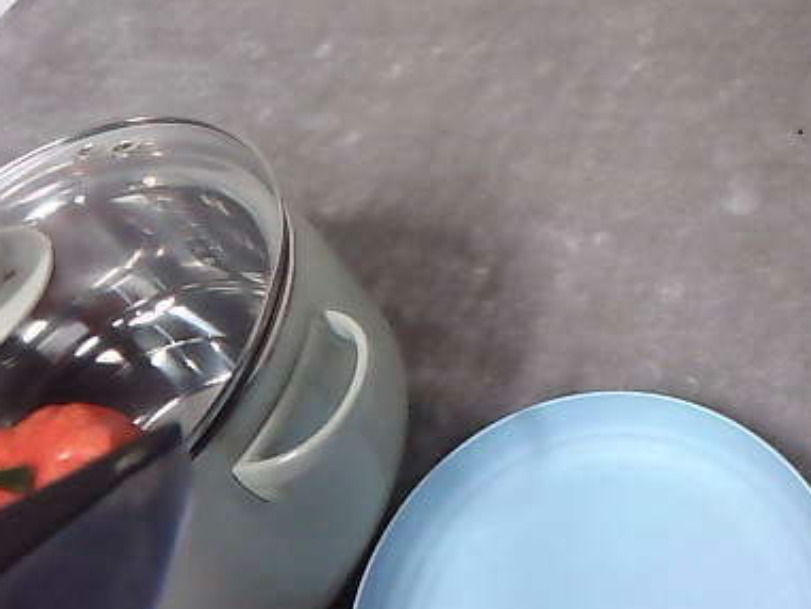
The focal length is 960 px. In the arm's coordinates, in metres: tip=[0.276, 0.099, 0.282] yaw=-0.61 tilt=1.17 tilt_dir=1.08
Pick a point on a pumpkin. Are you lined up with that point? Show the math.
Pumpkin: pixel (52, 439)
Spot straight below the gripper: below the image
Error right in the image ≈ -0.244 m
Error up in the image ≈ 0.153 m
Image right, in the arm's axes = (cos(yaw), sin(yaw)) = (cos(-0.61), sin(-0.61)) = (0.820, -0.573)
Image up, in the arm's axes = (-sin(yaw), cos(yaw)) = (0.573, 0.820)
Move = error right × image right + error up × image up = -0.244 × (0.820, -0.573) + 0.153 × (0.573, 0.820) = (-0.112, 0.265) m
Target = tip + move = (0.276, 0.099) + (-0.112, 0.265) = (0.164, 0.364) m
Length of the move = √((-0.112)² + 0.265²) = 0.288 m
Lined up (within 0.02 m)? 0.288 ≥ 0.02, so no
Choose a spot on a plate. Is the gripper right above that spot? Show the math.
Plate: pixel (603, 607)
Spot straight below the gripper: below the image
Error right in the image ≈ -0.034 m
Error up in the image ≈ 0.102 m
Image right, in the arm's axes = (cos(yaw), sin(yaw)) = (cos(-0.61), sin(-0.61)) = (0.820, -0.573)
Image up, in the arm's axes = (-sin(yaw), cos(yaw)) = (0.573, 0.820)
Move = error right × image right + error up × image up = -0.034 × (0.820, -0.573) + 0.102 × (0.573, 0.820) = (0.031, 0.103) m
Target = tip + move = (0.276, 0.099) + (0.031, 0.103) = (0.307, 0.202) m
Length of the move = √(0.031² + 0.103²) = 0.108 m
Lined up (within 0.02 m)? 0.108 ≥ 0.02, so no
